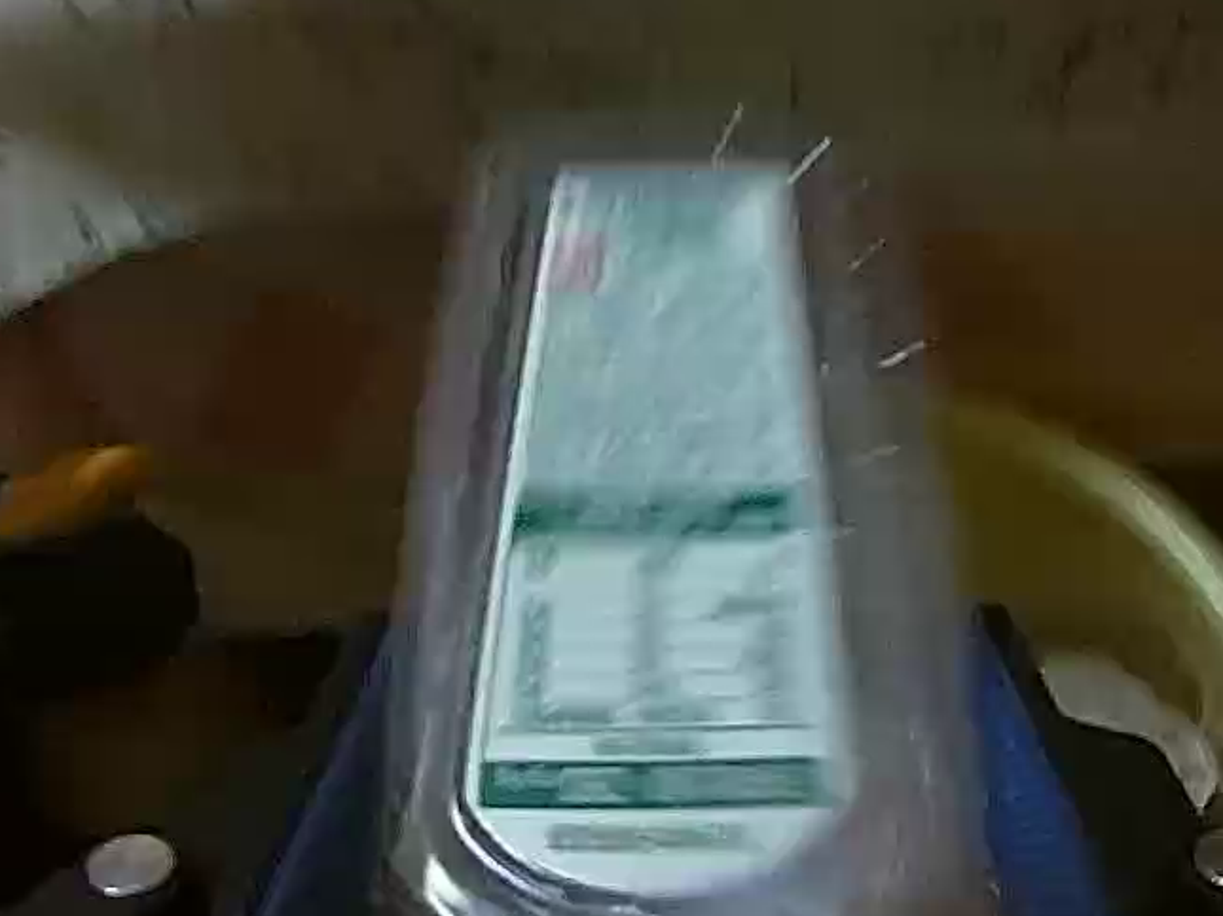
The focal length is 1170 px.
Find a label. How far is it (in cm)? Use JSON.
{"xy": [664, 683], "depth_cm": 9.2}
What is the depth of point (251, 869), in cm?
7.7
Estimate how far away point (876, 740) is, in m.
0.089
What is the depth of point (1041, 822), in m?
0.085
